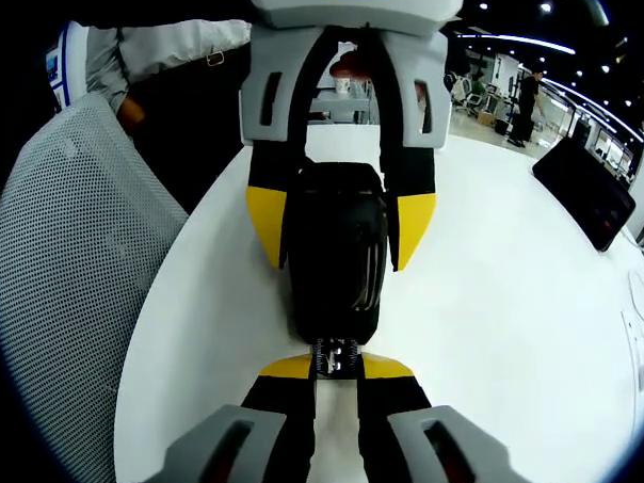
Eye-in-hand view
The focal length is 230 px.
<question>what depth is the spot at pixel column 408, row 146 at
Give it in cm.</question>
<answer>9.1cm.</answer>
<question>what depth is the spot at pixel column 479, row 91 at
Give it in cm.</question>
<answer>293.5cm.</answer>
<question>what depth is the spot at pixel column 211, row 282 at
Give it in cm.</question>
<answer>16.3cm.</answer>
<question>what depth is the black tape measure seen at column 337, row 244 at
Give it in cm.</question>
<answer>8.5cm.</answer>
